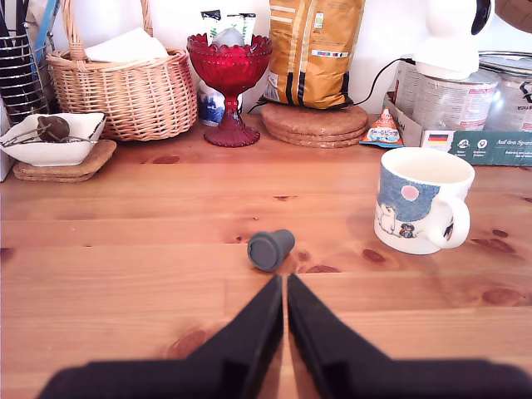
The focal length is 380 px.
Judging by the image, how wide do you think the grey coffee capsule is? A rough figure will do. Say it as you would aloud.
four centimetres
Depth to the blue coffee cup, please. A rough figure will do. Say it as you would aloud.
thirty-five centimetres
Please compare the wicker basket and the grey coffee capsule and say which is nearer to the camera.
the grey coffee capsule
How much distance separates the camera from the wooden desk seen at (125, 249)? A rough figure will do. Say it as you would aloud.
thirty-eight centimetres
